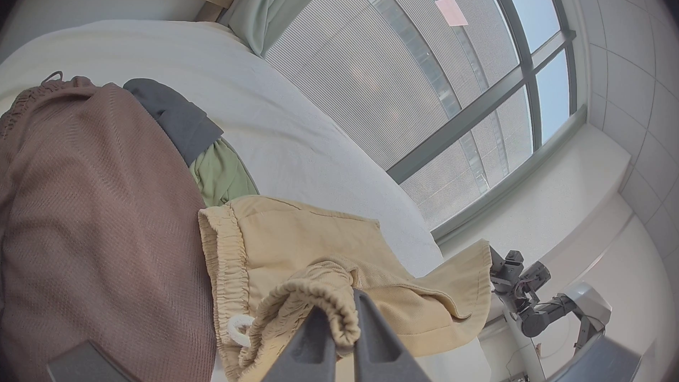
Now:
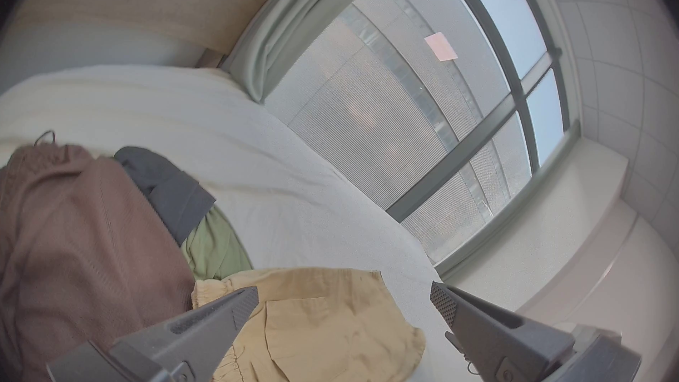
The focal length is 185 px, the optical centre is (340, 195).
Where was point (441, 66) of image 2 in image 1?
[450, 32]
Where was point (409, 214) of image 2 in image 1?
[405, 179]
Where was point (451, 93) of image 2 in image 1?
[457, 60]
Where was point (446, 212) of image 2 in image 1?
[443, 180]
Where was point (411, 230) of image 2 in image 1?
[409, 194]
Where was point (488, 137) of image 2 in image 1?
[492, 106]
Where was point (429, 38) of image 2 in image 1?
[439, 2]
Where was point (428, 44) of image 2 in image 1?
[438, 8]
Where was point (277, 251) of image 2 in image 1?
[283, 188]
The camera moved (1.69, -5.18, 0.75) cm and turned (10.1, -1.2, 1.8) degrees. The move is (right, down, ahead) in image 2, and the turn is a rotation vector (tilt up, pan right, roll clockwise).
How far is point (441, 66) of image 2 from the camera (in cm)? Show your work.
Same point in image 1: (450, 32)
Lens distortion: too large to triangulate
Depth ≈ 102.5 cm
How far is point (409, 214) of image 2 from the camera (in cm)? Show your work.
Same point in image 1: (405, 179)
Lens distortion: small
With the camera's turn undone = (405, 179) rotated by (-10.1, 1.2, -1.8) degrees = (409, 210)
Shift in y = 210 − 214 = -4 px, too small to triangulate
Depth ≈ 147.5 cm
